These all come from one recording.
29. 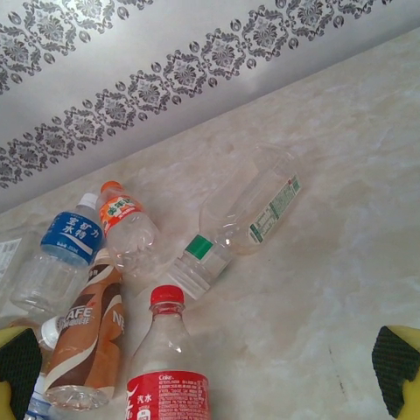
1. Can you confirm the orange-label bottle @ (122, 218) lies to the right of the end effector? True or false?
False.
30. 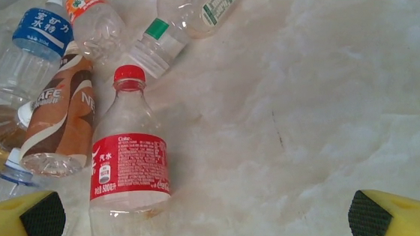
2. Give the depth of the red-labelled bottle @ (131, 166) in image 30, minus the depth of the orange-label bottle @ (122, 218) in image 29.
-0.156 meters.
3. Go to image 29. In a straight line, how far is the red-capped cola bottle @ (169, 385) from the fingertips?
0.169 meters.
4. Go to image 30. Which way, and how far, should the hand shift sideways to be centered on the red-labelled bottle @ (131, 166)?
0.055 meters to the left.
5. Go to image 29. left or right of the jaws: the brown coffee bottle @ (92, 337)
Left.
